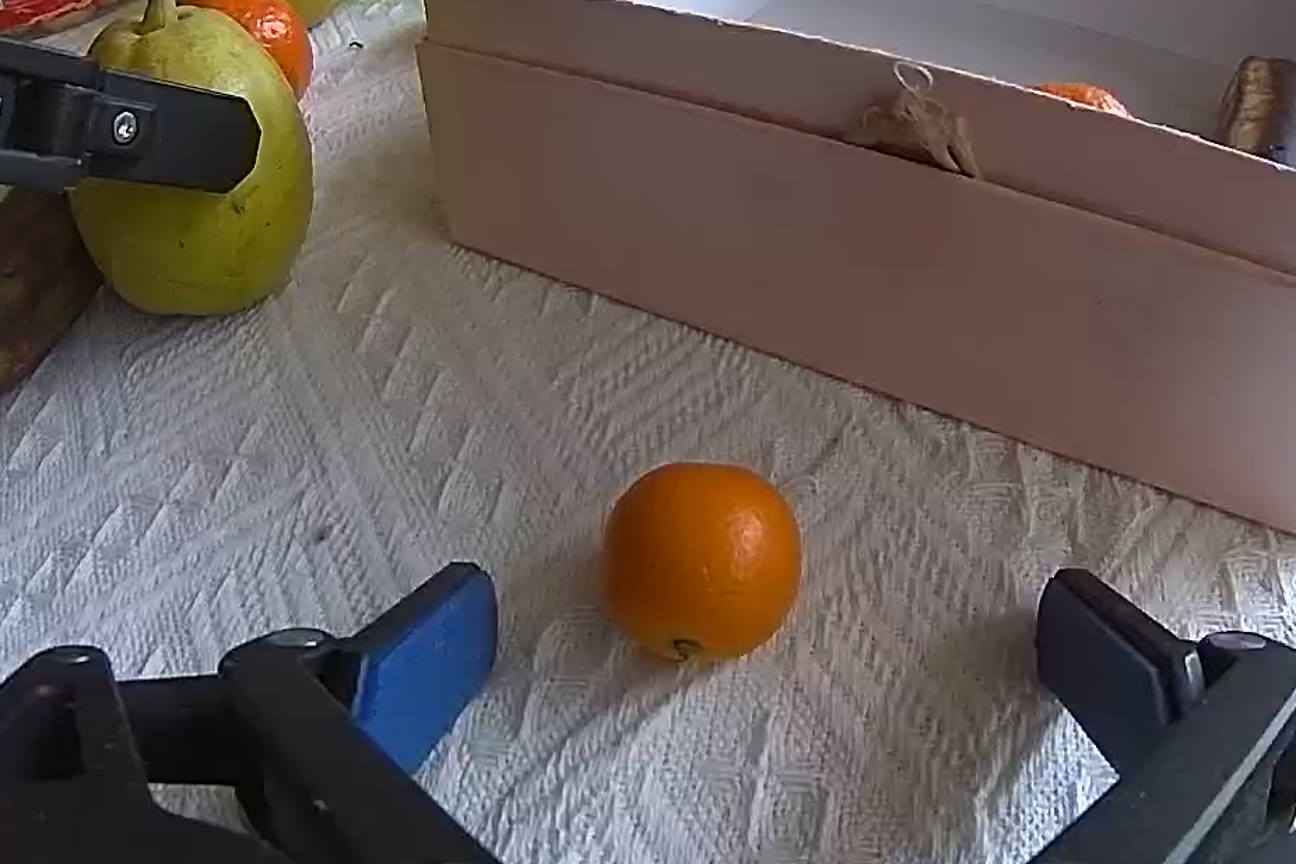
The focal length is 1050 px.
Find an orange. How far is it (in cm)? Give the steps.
Pixel: (701, 541)
Endpoints: (603, 561), (800, 561)
Apparent span = 800 − 603 = 197 px
Real span ≈ 2.8 cm
Distance from the camera = focal length × real span ÷ apparent span = 1050 × 2.8 ÷ 197 = 14.9 cm
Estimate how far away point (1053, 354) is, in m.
0.173
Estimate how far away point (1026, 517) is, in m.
0.176
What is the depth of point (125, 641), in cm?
15.1
